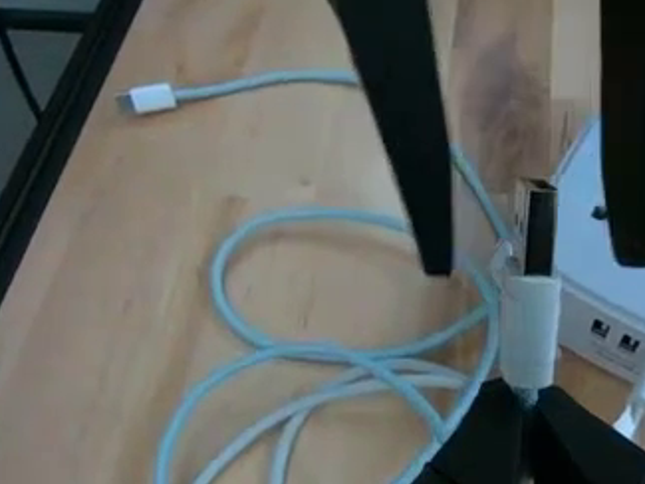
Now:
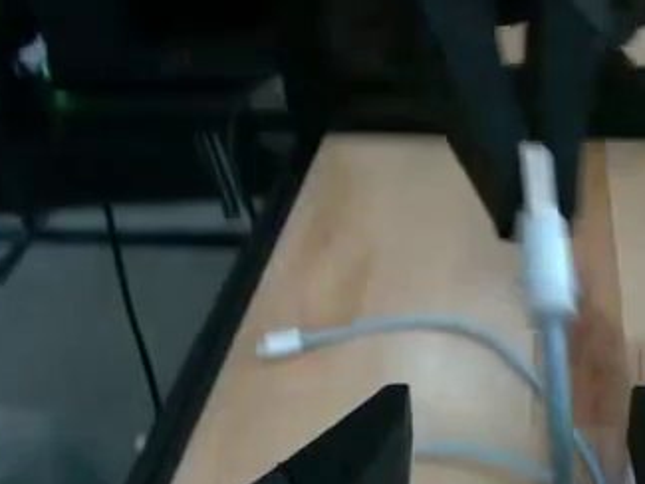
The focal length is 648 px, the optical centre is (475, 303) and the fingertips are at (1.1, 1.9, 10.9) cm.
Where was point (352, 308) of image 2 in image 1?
[240, 61]
